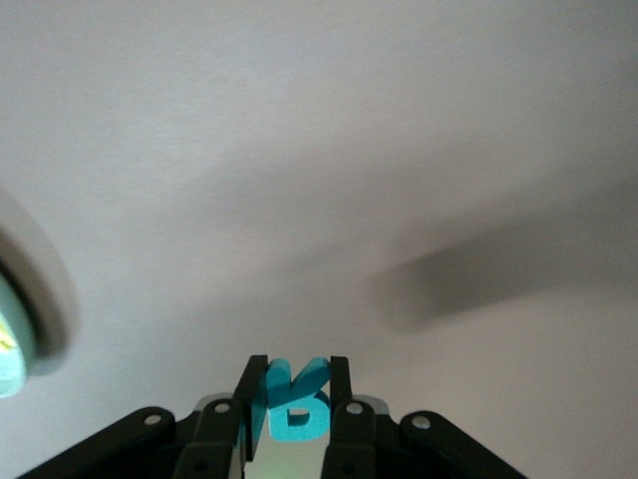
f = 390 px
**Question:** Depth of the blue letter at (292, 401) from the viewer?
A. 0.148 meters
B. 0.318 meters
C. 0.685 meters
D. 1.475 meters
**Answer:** A

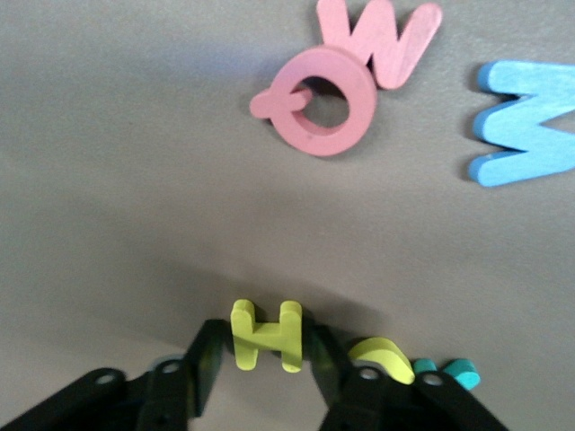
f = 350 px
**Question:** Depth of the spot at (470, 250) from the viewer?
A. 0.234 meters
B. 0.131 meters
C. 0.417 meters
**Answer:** B

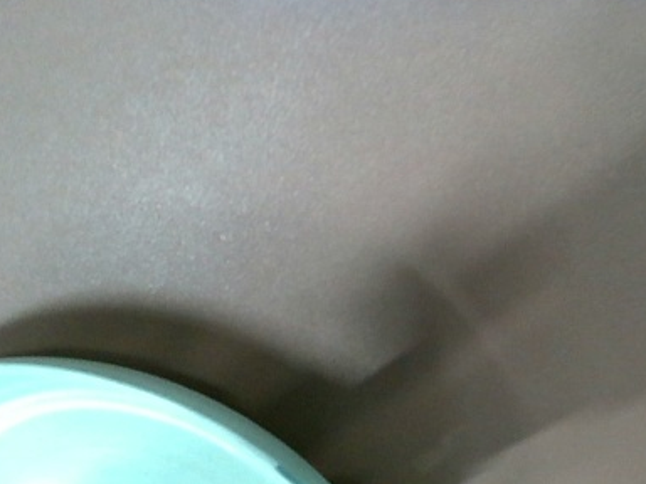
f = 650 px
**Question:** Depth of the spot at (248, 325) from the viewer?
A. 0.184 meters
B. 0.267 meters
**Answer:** A

